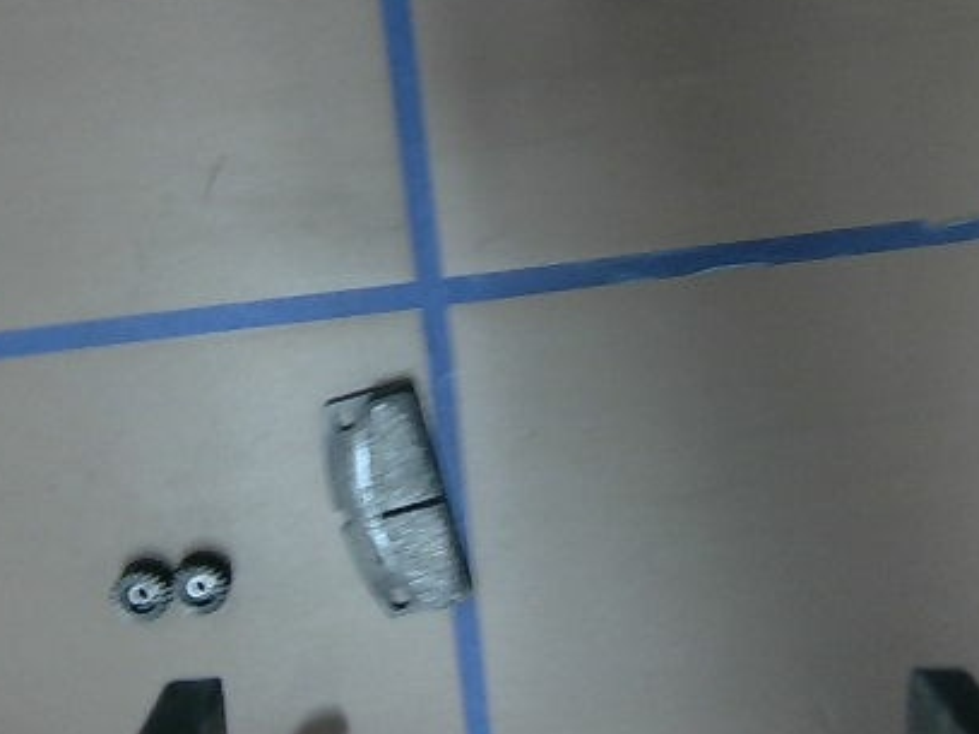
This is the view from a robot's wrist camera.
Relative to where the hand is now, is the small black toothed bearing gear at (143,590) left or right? Left
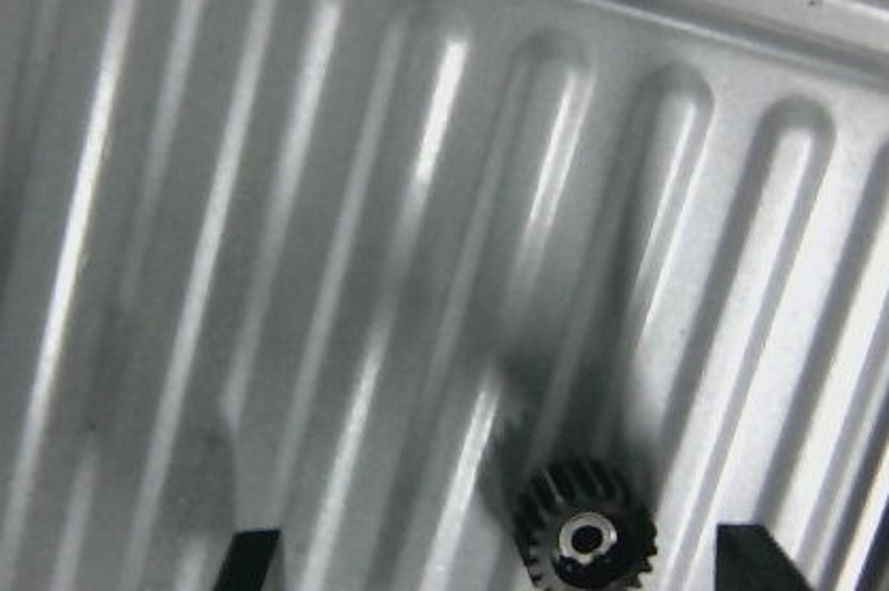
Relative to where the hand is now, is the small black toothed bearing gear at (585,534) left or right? Right
